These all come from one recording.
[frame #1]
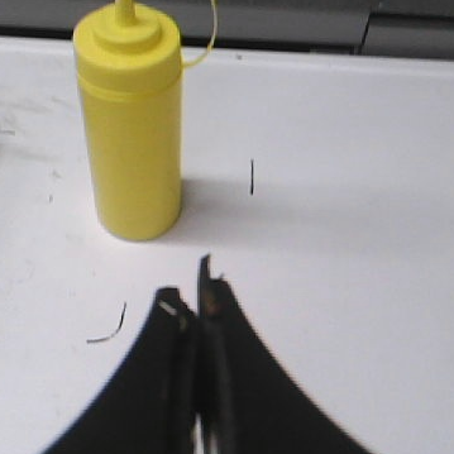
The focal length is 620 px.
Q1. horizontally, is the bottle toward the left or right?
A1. Left

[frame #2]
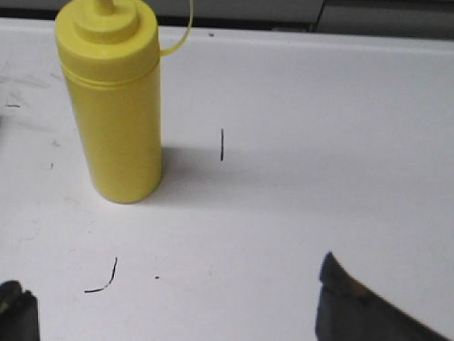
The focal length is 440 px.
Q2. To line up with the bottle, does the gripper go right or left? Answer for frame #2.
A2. Left

